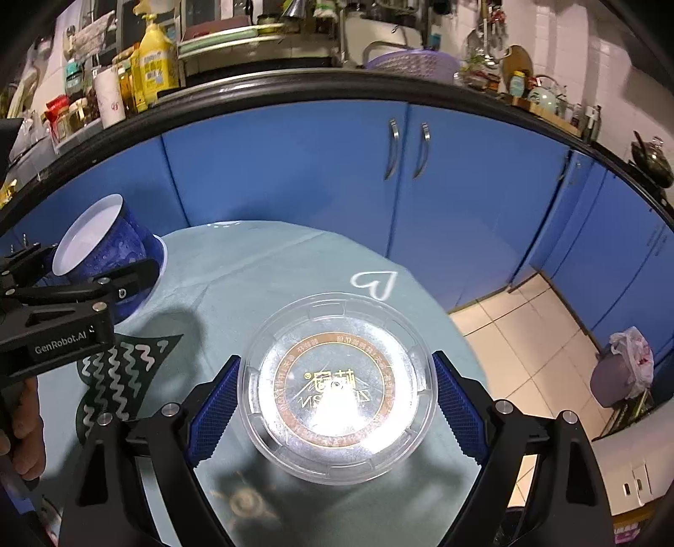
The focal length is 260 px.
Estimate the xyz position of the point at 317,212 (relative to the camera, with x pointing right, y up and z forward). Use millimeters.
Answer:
(-32, 124, 427)

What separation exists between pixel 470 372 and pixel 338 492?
143mm

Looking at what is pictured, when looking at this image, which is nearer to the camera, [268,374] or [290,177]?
[268,374]

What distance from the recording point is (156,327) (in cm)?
21.6

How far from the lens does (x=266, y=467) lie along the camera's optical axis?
140 mm

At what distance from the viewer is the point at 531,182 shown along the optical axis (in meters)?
0.565

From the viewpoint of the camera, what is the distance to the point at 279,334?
0.399ft

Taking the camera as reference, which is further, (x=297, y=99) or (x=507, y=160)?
(x=507, y=160)

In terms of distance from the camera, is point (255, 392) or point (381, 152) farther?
point (381, 152)

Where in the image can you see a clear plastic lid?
(337, 386)

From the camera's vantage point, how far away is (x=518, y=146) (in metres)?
0.452

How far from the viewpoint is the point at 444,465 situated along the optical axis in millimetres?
139

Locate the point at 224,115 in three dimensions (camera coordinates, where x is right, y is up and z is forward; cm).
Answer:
(-14.6, 22.0, 25.9)

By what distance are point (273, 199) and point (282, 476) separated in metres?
0.362

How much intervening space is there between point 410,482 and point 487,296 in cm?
109.2

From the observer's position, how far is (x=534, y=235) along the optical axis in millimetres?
798

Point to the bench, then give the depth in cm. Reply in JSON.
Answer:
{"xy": [261, 269], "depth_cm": 27.5}

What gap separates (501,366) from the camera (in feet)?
2.613

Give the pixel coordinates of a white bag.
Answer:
(639, 366)

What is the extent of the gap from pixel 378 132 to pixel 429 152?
11.7 cm
